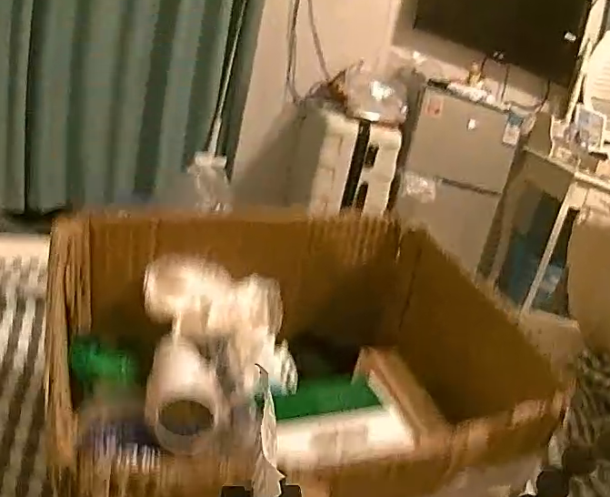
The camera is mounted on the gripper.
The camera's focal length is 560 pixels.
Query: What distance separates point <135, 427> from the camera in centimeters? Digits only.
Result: 29.2
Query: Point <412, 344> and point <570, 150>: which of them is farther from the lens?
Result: point <570, 150>
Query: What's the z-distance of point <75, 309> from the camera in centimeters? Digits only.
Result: 35.9
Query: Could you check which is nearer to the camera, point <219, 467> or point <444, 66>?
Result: point <219, 467>
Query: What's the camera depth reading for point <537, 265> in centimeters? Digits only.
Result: 199.3
